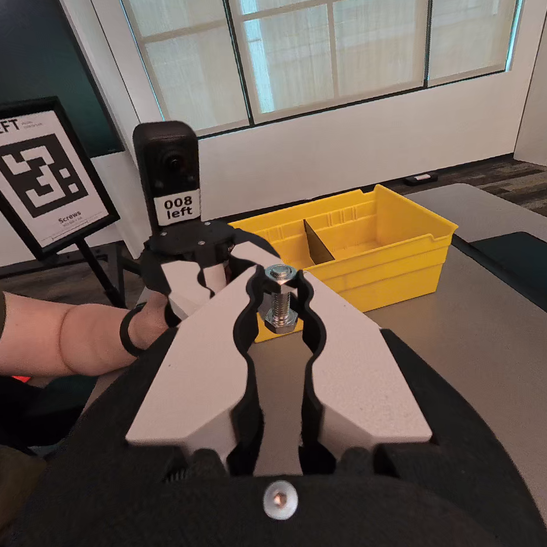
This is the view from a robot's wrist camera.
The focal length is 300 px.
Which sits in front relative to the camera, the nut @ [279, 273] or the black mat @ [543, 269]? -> nut
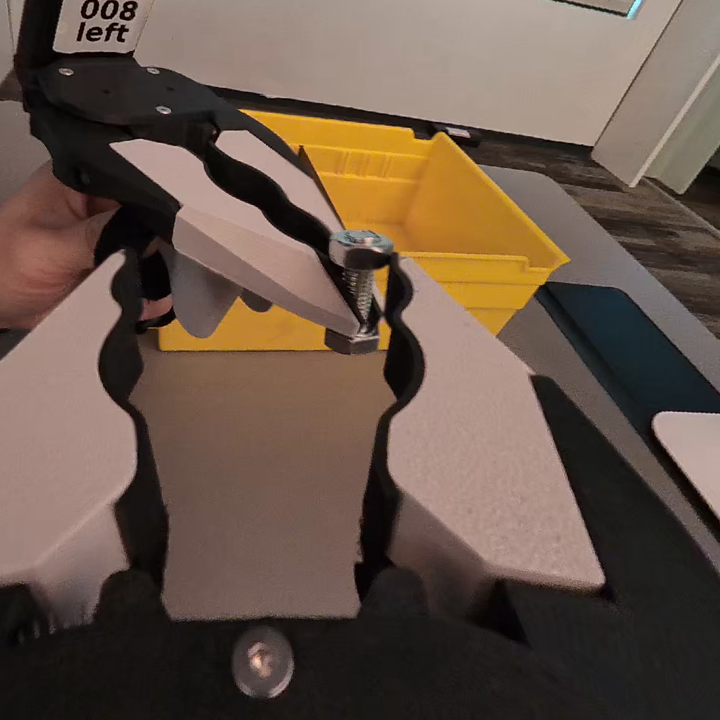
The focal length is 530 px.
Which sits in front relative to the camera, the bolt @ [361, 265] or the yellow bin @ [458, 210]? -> bolt
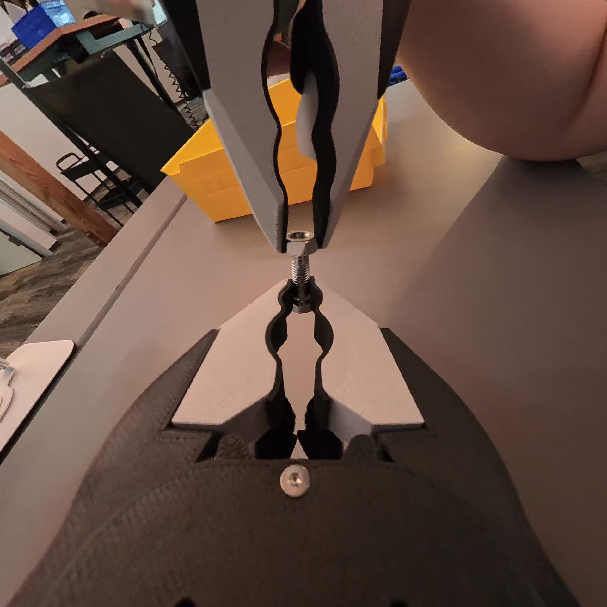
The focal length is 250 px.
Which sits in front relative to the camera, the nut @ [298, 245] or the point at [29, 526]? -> nut @ [298, 245]
